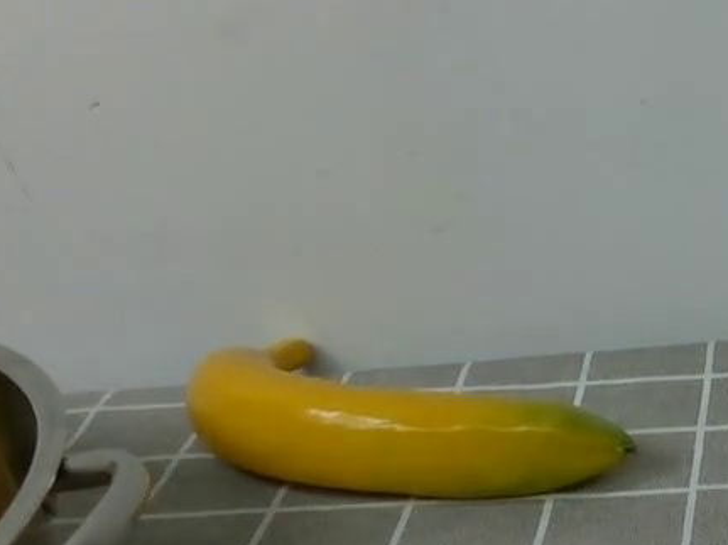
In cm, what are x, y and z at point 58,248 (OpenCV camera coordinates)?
(-10.6, -0.7, 58.3)

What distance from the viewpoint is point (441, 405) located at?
461mm

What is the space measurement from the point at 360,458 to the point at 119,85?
164 millimetres

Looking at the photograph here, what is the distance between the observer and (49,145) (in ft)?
1.852

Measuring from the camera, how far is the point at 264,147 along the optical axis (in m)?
0.547

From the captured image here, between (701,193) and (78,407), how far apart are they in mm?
237

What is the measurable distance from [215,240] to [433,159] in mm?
86

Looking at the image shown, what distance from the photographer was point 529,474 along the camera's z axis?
45.2cm

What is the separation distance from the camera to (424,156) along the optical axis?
53.5 centimetres

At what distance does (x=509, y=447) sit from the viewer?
17.69 inches

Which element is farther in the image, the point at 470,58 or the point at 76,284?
the point at 76,284

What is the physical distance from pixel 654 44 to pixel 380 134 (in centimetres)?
9.8

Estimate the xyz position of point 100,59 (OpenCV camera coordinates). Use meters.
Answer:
(-0.084, -0.069, 0.546)

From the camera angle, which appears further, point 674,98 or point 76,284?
point 76,284

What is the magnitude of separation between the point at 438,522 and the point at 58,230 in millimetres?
200

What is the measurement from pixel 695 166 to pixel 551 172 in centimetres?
4.9

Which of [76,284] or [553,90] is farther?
[76,284]

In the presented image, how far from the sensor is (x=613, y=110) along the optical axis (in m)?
0.512

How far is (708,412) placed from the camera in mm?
484

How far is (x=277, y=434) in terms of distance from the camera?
1.571 feet

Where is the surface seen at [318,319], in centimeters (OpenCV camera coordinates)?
(-1.6, 1.7, 57.2)
